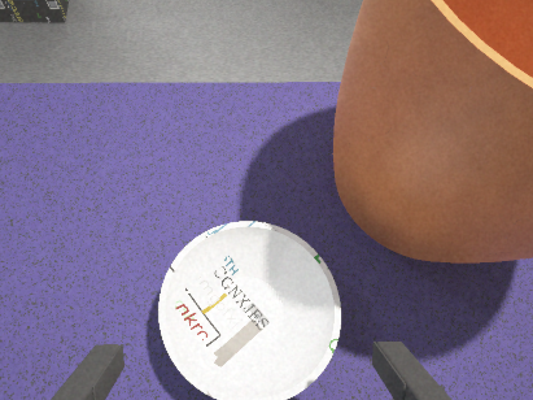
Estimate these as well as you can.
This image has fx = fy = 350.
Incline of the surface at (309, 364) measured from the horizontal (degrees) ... 58 degrees
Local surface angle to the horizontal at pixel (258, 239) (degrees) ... 55 degrees
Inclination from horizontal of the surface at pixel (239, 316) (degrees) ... 0 degrees
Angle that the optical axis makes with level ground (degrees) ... 61 degrees
